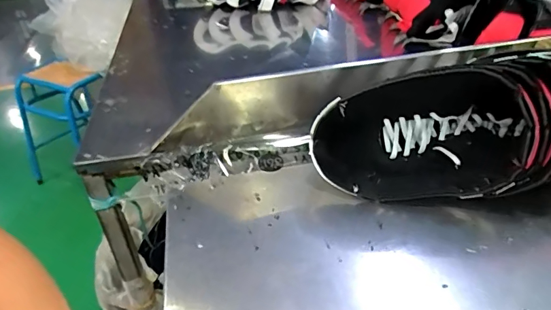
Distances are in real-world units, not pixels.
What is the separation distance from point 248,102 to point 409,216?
24.9cm

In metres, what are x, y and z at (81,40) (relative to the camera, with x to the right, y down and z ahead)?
(-0.753, -0.446, 1.700)

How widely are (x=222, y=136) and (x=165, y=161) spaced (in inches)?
3.40

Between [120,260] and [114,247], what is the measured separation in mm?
32

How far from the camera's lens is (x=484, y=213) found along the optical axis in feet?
1.580

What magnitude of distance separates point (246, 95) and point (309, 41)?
2.569 ft

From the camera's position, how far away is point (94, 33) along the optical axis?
5.407ft

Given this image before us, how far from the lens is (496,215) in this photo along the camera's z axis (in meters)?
0.475

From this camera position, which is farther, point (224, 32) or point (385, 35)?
point (224, 32)

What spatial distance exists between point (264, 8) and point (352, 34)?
0.264 meters

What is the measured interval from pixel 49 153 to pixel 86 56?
23.58 inches

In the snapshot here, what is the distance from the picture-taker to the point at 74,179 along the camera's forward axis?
84.12 inches

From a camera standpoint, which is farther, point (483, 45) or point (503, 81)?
point (483, 45)

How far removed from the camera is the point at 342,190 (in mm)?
516

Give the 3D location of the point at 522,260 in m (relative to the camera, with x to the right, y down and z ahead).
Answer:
(0.248, 0.105, 0.425)

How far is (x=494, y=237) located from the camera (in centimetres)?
45.0

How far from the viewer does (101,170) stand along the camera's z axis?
60.4 cm

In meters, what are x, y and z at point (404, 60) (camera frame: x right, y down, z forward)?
(0.172, -0.126, 0.572)

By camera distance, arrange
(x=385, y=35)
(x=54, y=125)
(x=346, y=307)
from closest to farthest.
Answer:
(x=346, y=307) → (x=385, y=35) → (x=54, y=125)

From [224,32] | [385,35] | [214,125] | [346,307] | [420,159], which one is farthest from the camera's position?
[224,32]

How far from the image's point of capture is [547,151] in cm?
44.2

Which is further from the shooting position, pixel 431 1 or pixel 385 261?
pixel 431 1

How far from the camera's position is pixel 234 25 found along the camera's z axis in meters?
1.260
